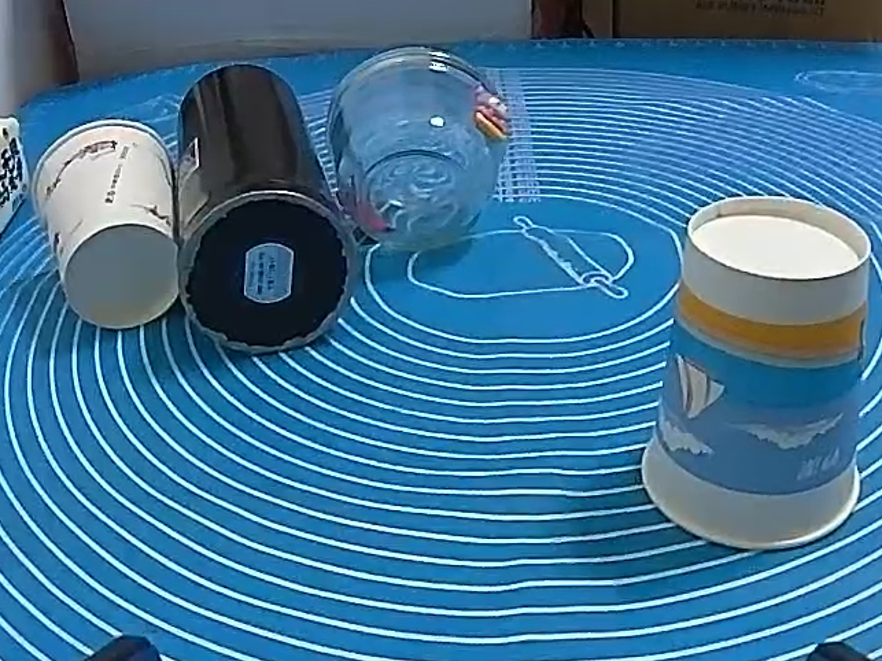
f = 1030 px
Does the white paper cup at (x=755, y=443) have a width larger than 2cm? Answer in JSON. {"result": true}
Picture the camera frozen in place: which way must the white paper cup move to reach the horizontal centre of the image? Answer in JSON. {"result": "left"}
